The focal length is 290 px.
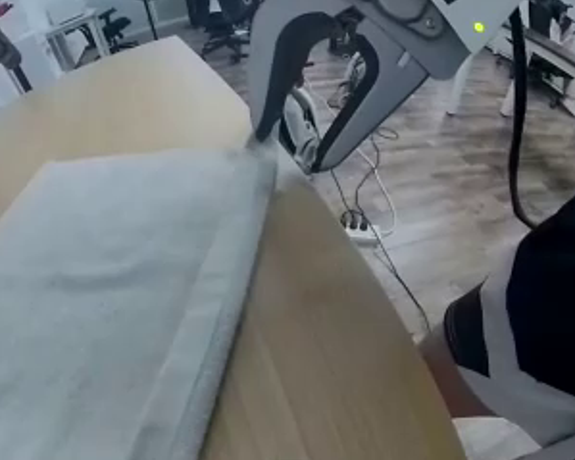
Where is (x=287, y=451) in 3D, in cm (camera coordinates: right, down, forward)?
(0.5, 9.7, 10.6)

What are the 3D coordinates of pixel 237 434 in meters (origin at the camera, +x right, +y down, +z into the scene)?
(-0.019, 0.093, 0.110)

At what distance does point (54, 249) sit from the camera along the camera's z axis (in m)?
0.187

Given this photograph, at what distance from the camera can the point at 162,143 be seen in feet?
0.952

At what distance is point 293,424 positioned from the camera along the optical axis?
0.116 meters

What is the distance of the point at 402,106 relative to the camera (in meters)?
2.309

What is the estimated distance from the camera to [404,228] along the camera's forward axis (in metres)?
1.374

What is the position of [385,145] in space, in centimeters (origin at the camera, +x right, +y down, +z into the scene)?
(59.4, -52.2, 186.8)

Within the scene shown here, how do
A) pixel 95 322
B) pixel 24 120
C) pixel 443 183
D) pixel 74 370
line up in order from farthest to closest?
pixel 443 183 → pixel 24 120 → pixel 95 322 → pixel 74 370

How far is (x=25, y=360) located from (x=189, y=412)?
0.119 m

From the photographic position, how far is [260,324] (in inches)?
6.01

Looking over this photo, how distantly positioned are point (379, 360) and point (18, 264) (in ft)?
0.902

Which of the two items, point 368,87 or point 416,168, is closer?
point 368,87

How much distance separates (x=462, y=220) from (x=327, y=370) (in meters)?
1.570

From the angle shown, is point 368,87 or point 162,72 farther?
point 162,72

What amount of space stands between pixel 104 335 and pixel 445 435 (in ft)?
0.635

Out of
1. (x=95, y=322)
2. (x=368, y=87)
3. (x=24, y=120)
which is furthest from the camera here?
(x=24, y=120)

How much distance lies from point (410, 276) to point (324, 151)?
1.105m

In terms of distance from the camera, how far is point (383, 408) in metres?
0.124

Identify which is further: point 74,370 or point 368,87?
point 368,87

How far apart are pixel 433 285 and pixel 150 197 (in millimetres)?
1189

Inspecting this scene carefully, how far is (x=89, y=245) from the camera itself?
0.189m

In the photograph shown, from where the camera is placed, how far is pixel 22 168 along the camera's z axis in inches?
11.38
